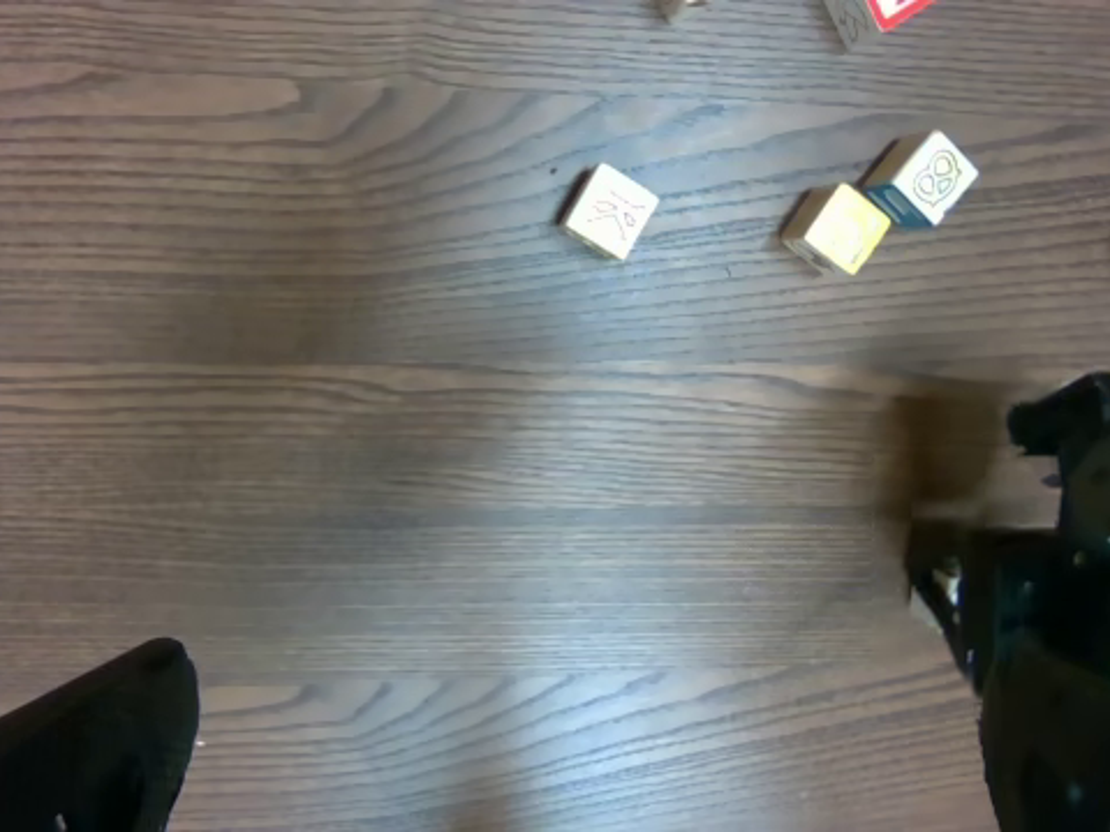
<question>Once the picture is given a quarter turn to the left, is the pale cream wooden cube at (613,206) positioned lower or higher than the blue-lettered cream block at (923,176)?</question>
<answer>lower</answer>
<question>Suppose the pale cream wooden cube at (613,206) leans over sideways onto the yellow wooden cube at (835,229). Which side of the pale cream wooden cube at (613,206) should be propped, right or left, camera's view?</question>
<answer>right</answer>
